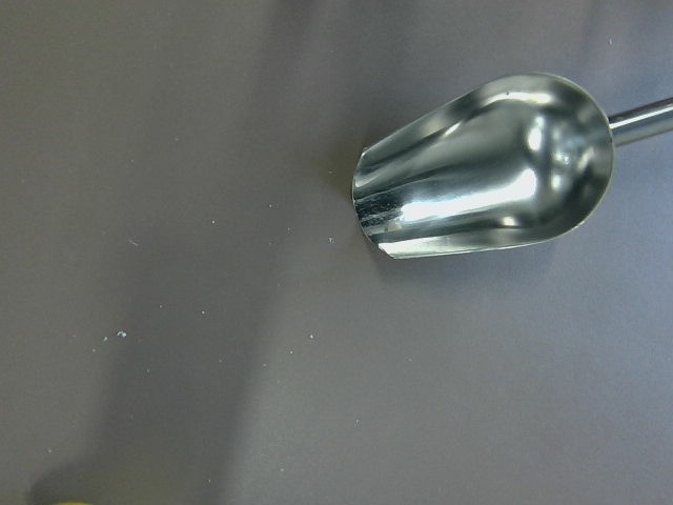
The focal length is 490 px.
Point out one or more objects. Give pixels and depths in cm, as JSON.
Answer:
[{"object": "metal scoop", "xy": [484, 168], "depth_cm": 29.1}]

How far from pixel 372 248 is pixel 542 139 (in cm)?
12.1

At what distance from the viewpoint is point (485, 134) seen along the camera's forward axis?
0.289m

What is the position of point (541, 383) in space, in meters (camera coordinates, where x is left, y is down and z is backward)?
(-0.133, 0.087, -0.319)

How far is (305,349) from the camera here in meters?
0.312

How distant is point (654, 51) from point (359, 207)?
225mm

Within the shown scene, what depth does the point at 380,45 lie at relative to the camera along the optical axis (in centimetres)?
31.5

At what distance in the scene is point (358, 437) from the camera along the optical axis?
31.4cm

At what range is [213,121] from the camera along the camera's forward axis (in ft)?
1.017

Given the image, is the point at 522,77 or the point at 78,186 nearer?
the point at 522,77

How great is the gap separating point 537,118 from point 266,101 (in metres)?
0.166

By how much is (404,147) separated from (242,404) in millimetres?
190

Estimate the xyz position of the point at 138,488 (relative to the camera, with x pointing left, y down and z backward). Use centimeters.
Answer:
(12.7, 15.1, -30.8)

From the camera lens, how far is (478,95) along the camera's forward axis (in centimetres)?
28.3

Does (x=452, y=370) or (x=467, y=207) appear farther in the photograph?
(x=452, y=370)

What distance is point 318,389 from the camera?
313mm

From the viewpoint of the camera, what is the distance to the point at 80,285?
306 millimetres
